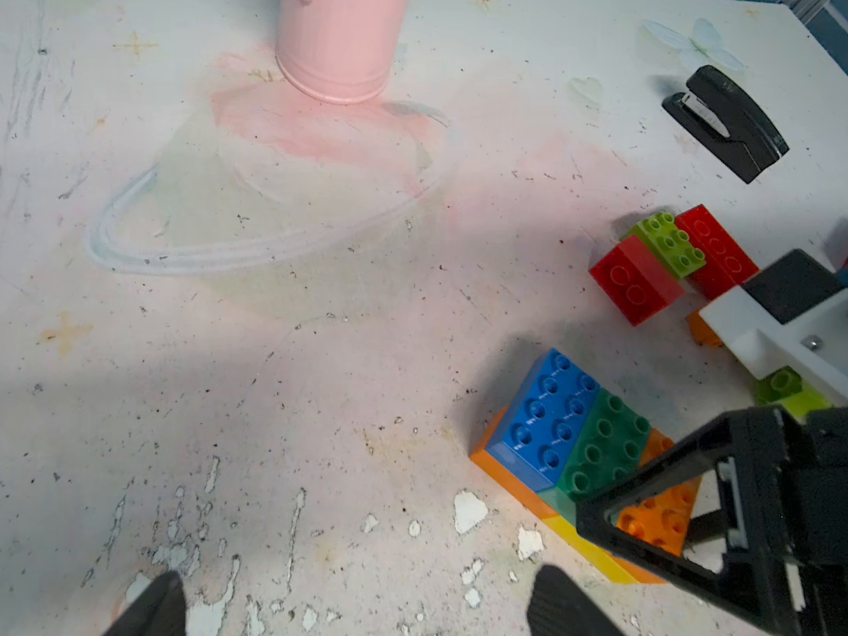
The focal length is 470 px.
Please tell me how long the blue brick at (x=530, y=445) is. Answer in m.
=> I'd guess 0.065 metres.
